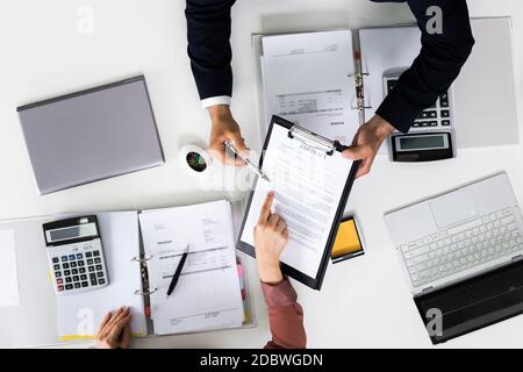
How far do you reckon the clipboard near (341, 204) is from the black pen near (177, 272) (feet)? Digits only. 1.4
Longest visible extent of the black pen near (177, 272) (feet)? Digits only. 0.4
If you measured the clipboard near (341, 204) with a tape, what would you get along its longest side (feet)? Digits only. 1.1
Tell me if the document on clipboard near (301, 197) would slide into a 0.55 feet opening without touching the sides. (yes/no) no
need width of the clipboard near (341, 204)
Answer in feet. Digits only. 0.7
